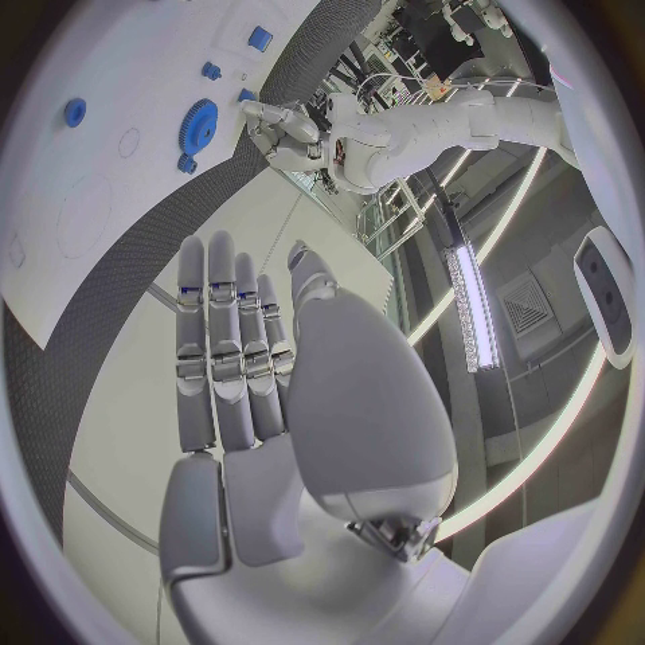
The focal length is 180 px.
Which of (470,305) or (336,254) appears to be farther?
(336,254)

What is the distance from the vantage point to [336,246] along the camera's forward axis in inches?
52.37

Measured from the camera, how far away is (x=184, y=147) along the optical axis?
142mm

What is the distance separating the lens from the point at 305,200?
1.26 metres

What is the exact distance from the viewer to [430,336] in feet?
7.67

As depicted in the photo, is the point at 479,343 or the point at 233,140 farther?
the point at 479,343

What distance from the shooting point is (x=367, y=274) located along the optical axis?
4.645 feet

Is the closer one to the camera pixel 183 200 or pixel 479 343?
pixel 183 200

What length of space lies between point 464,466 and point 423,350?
1389 mm

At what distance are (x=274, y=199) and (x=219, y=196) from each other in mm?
958

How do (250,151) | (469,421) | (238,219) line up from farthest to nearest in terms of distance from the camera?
1. (469,421)
2. (238,219)
3. (250,151)

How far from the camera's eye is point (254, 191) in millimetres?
1124

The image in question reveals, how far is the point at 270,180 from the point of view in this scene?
3.710 ft

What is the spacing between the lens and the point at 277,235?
1361 millimetres

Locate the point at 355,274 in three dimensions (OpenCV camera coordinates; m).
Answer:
(0.305, -0.303, 1.402)

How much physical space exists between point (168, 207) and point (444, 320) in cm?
283.5

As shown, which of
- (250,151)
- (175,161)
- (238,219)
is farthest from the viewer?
(238,219)

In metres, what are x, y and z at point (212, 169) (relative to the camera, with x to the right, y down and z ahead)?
(-0.199, -0.235, 0.269)

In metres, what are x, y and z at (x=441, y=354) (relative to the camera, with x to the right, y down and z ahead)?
(1.689, 0.341, 2.123)

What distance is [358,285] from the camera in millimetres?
1433

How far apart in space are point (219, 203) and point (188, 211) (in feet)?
0.52

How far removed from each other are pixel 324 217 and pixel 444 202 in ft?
2.87

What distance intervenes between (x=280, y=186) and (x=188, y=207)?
43.33 inches
